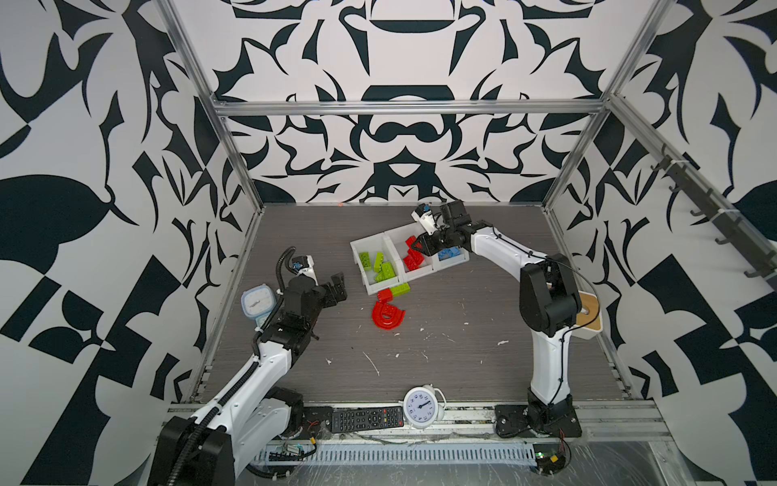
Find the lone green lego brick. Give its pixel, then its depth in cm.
(364, 256), 104.4 cm
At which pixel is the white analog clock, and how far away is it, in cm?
(423, 406), 75.6 cm
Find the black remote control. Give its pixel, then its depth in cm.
(342, 420), 74.2 cm
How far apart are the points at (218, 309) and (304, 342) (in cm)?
53.7
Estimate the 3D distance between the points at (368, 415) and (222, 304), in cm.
60.6
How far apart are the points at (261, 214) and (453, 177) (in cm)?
78.0
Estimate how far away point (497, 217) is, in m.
1.288
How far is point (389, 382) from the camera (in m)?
0.826
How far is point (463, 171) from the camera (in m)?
1.184
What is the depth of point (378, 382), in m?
0.821
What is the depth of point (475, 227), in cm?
74.3
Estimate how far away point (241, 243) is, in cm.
118.0
